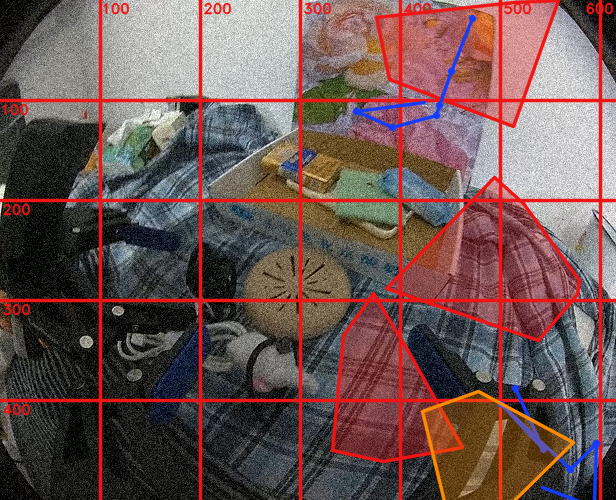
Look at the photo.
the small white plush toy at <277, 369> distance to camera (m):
0.119
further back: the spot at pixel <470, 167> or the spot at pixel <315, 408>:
spot at pixel <470, 167>
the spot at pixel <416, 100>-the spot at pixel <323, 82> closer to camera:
spot at pixel <416, 100>
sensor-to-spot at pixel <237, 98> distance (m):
0.454
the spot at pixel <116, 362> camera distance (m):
0.123
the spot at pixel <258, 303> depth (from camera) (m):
0.159
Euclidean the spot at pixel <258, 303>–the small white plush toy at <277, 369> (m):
0.053
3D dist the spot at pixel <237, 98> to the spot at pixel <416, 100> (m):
0.417
